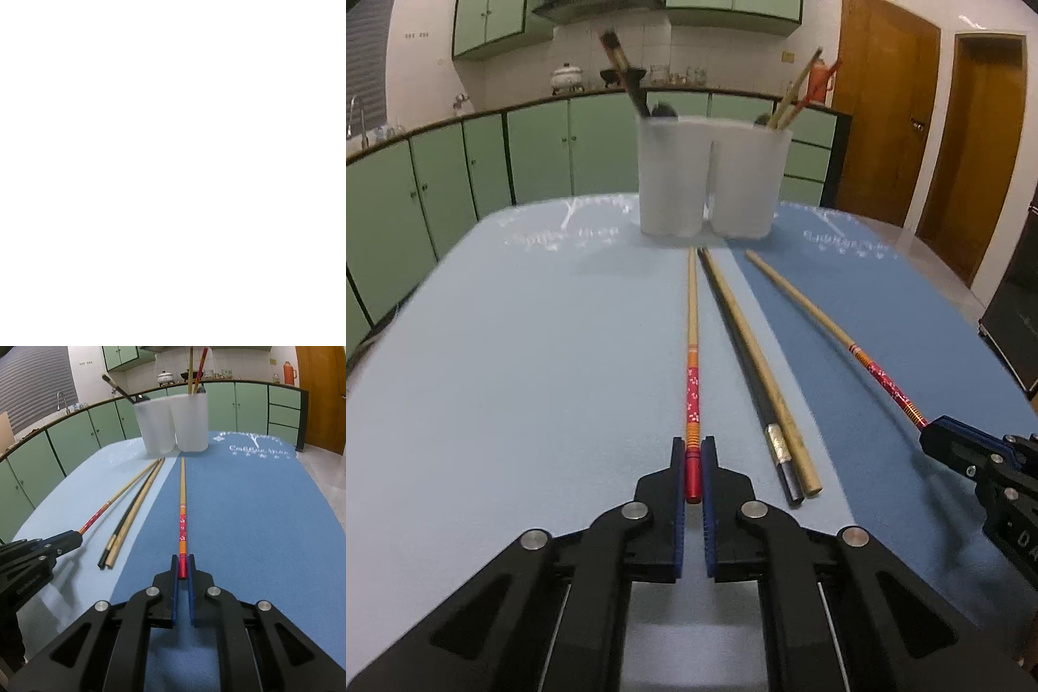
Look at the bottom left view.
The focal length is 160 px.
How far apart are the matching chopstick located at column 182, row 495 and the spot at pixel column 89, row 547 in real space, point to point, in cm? I'd say 13 cm.
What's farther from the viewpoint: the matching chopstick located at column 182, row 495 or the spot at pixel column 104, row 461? The spot at pixel column 104, row 461.
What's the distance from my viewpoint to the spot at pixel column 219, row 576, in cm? It's about 12 cm away.
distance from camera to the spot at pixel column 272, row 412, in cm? About 124 cm from the camera.
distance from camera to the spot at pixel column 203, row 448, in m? It's roughly 0.31 m from the lens.
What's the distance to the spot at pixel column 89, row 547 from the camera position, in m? Roughly 0.17 m from the viewpoint.
